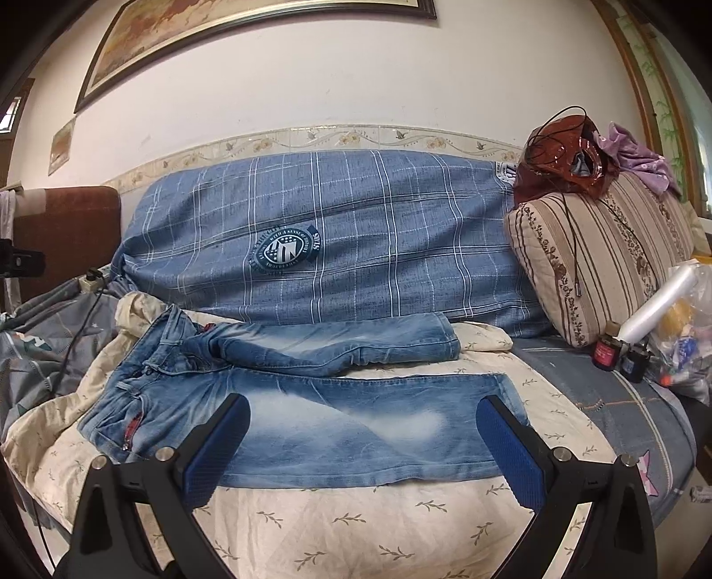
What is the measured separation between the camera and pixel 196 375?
14.75 inches

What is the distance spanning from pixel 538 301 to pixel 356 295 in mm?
438

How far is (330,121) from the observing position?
2.473 ft

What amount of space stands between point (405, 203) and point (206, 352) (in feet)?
1.663

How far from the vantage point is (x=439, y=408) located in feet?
0.972

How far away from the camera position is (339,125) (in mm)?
759

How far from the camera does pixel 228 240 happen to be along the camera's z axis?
0.575m

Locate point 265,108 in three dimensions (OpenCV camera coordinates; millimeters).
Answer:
(-337, -724, 721)

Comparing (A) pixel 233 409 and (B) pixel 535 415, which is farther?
(B) pixel 535 415

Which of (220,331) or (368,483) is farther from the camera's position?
(220,331)

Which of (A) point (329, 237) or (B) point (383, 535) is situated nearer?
(B) point (383, 535)

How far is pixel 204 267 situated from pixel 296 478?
1.611 feet

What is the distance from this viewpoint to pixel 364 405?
0.320 meters

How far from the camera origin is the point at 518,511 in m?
0.168

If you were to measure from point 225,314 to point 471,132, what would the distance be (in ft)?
3.232

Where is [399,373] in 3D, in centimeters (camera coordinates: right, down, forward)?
(5.7, 8.7, 39.5)

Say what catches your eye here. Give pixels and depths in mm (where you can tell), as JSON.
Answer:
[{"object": "blue plaid cover", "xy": [356, 231], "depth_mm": 578}, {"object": "hem", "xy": [503, 392]}]

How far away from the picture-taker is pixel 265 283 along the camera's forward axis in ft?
1.827
